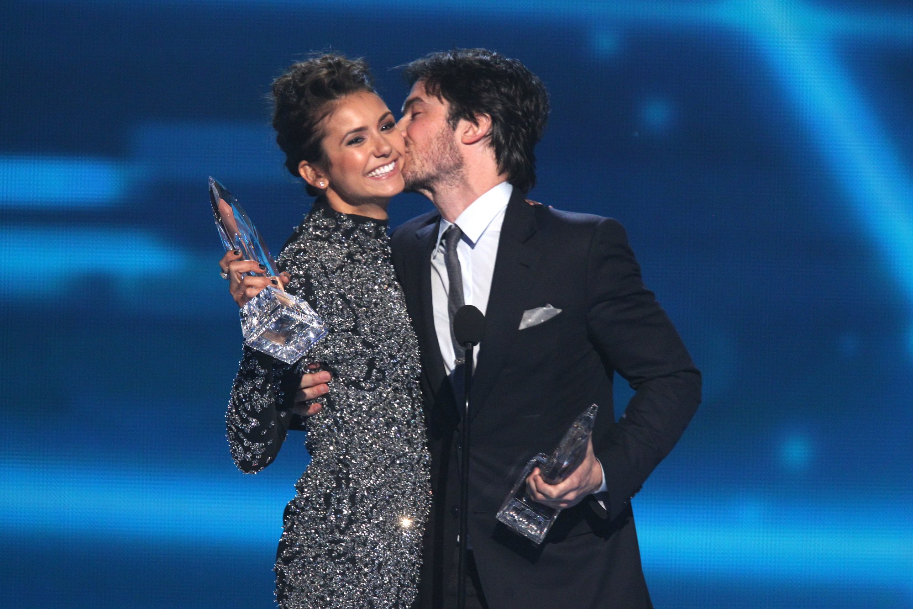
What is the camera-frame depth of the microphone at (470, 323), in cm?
2046.1
